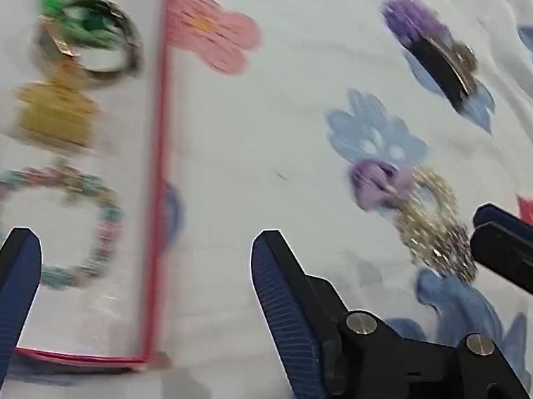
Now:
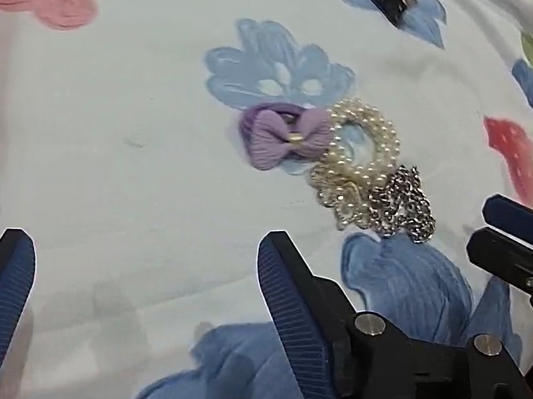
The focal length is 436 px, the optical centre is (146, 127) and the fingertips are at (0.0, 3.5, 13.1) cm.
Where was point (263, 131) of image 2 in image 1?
[370, 180]
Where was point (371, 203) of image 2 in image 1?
[435, 247]
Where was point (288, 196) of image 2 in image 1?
[381, 233]
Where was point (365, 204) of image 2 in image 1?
[431, 248]
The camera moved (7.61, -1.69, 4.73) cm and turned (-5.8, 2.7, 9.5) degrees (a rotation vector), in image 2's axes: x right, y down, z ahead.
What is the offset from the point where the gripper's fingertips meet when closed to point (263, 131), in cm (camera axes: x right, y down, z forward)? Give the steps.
Same point in image 1: (370, 180)
Lens distortion: too large to triangulate
Depth ≈ 21.7 cm
Right of the camera ≈ 6.0 cm
Down from the camera ≈ 0.2 cm
Offset = (right, down, depth) - fingertips = (6.0, 0.2, 21.7) - (0.0, 3.5, 13.1) = (6.0, -3.3, 8.6) cm
Between the fingers? no
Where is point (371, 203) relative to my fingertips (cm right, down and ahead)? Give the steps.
Same point in image 1: (435, 247)
Lens distortion: too large to triangulate
Depth ≈ 21.8 cm
Right of the camera ≈ 12.7 cm
Down from the camera ≈ 4.2 cm
Offset = (right, down, depth) - fingertips = (12.7, 4.2, 21.8) - (0.0, 3.5, 13.1) = (12.7, 0.7, 8.7) cm
Between the fingers? no
